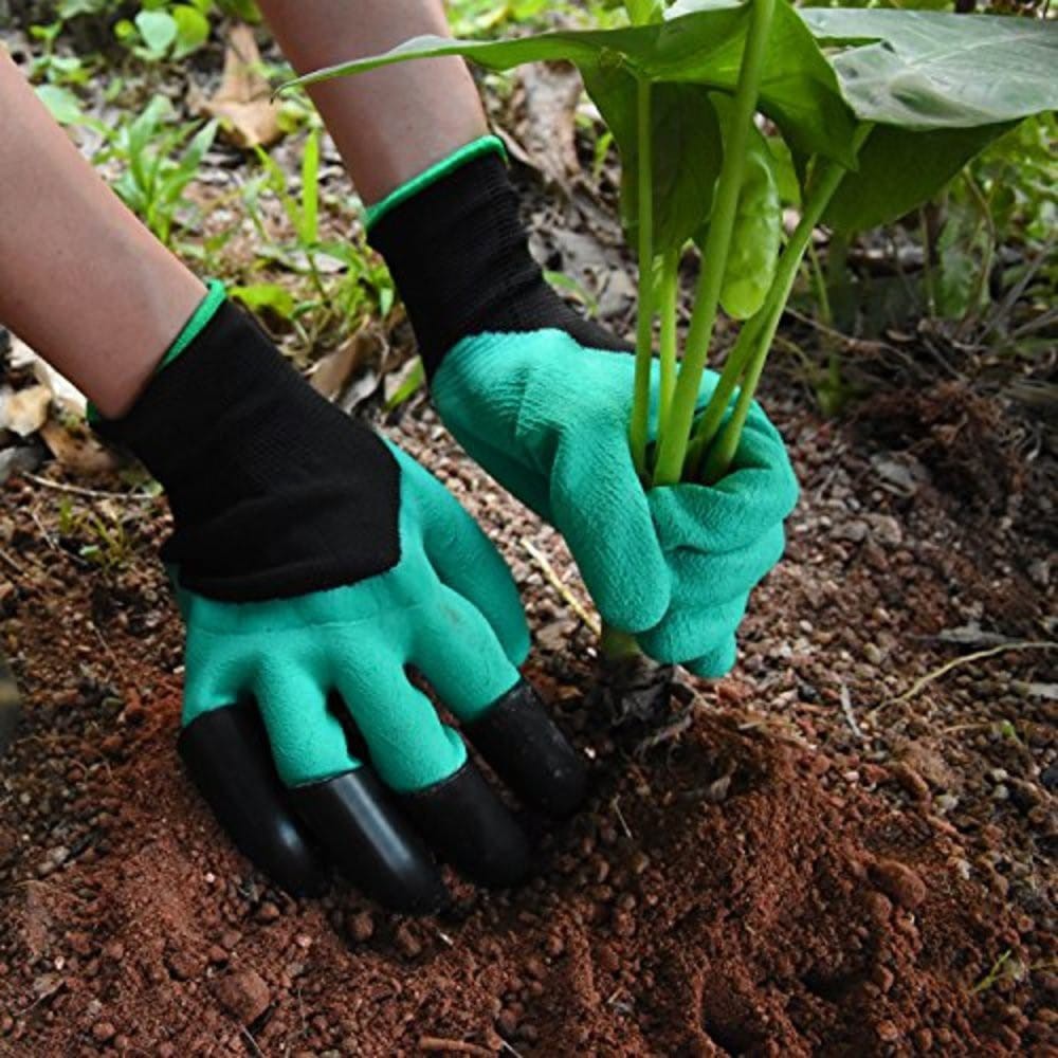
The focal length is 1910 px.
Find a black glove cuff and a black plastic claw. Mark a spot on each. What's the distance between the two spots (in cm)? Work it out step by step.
Black glove cuff: pixel (261, 472), depth ≈ 73.6 cm
Black plastic claw: pixel (251, 796), depth ≈ 70.6 cm
Gap across the image ≈ 12.0 cm
Depth gap = 73.6 - 70.6 = 3.0 cm
Total distance = √(gap across the image² + depth gap²) = √(12.0² + 3.0²) = 12.4 cm
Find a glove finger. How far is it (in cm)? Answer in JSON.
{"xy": [344, 796], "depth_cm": 69.9}
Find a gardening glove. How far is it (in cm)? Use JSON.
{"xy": [336, 635], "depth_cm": 71.5}
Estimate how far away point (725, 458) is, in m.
0.70
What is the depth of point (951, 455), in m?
0.86
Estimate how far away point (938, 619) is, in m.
0.81
